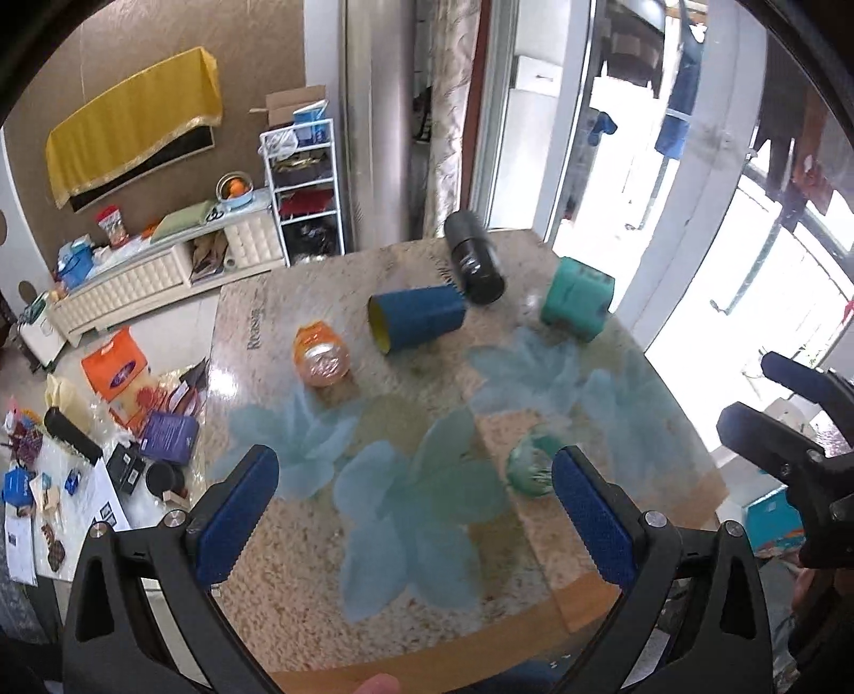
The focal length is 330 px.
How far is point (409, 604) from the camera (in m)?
0.24
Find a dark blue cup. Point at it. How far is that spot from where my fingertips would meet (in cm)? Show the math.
Where the fingertips would meet: at (419, 440), depth ≈ 13.1 cm
Dark blue cup: at (404, 319), depth ≈ 38.2 cm
Forward = object depth - fingertip depth = 38.2 - 13.1 = 25.1 cm
Right of the fingertips ≈ -1.8 cm
Down from the fingertips ≈ -7.6 cm
Distance = sqrt(forward^2 + right^2 + down^2) = sqrt(25.1^2 + (-1.8)^2 + (-7.6)^2) = 26.3 cm
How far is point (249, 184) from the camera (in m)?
1.41
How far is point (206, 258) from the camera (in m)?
1.60
